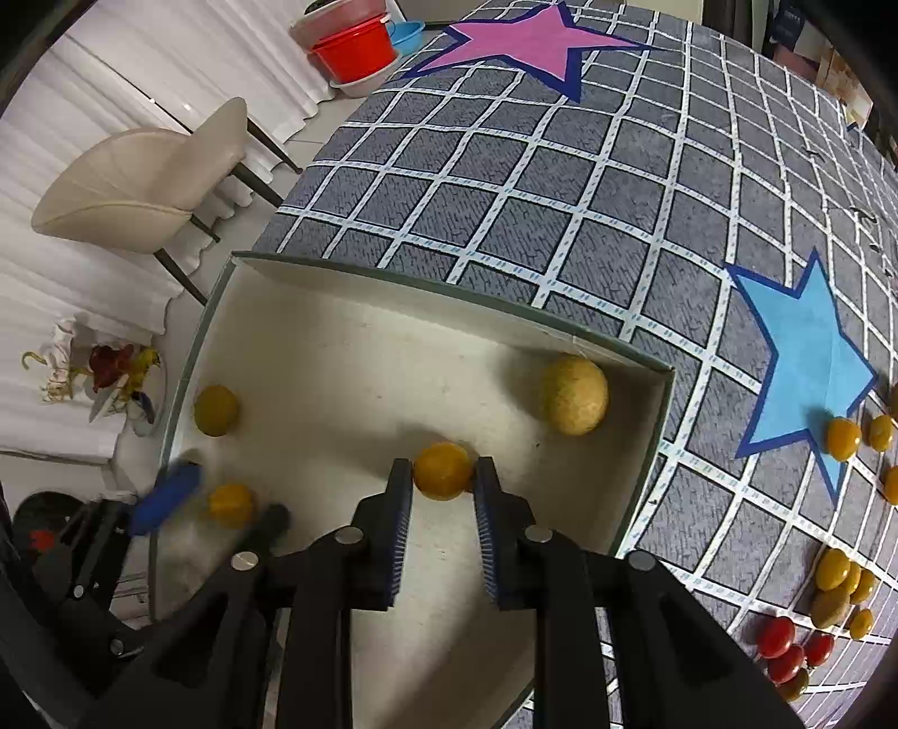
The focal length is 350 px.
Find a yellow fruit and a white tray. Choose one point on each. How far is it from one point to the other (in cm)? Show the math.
Yellow fruit: pixel (444, 470), depth ≈ 11.5 cm
White tray: pixel (449, 286), depth ≈ 11.6 cm
Difference in the image plane ≈ 6.3 cm
Depth difference = 11.6 − 11.5 = 0.1 cm
Distance = √(difference in the image plane² + depth difference²) = √(6.3² + 0.1²) = 6.3 cm
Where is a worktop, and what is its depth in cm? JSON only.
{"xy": [562, 197], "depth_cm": 14.5}
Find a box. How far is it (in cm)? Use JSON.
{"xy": [393, 337], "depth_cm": 15.2}
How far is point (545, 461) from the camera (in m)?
0.124
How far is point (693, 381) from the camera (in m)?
0.113
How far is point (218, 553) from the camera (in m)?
0.160
